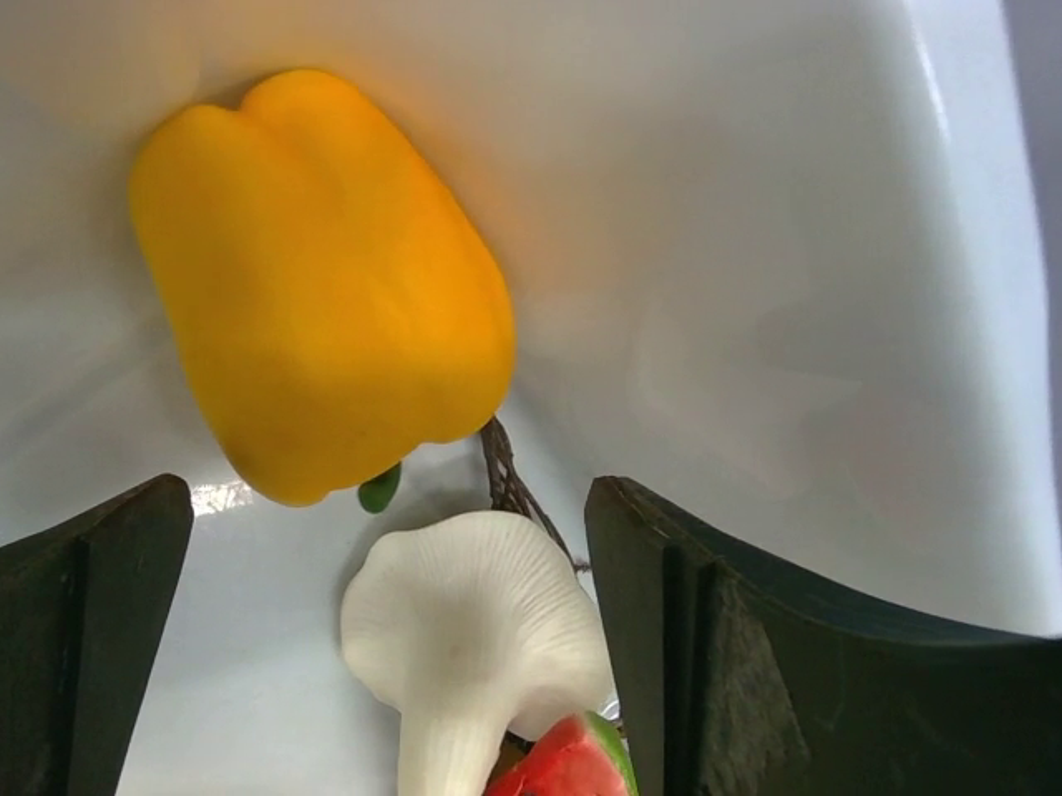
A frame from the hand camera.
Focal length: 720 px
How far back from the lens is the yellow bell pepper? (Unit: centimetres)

14.2 centimetres

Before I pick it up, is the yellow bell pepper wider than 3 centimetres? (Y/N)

Y

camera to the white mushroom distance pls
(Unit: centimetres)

19.3 centimetres

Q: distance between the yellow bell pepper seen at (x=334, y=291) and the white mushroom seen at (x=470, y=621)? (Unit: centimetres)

10.0 centimetres

